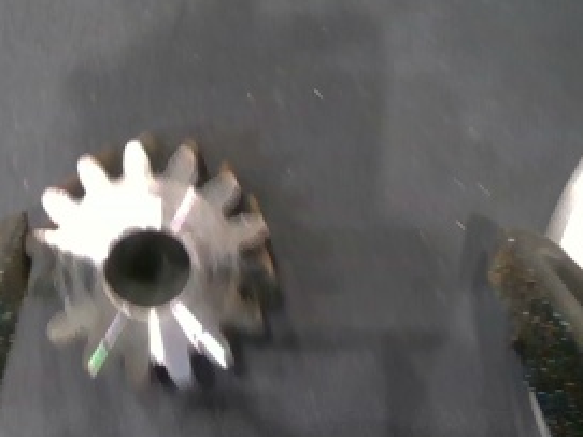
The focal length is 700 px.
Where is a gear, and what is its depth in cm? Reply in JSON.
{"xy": [149, 242], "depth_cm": 12.0}
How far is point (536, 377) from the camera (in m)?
0.108
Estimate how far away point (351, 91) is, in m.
0.135
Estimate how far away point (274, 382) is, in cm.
15.0
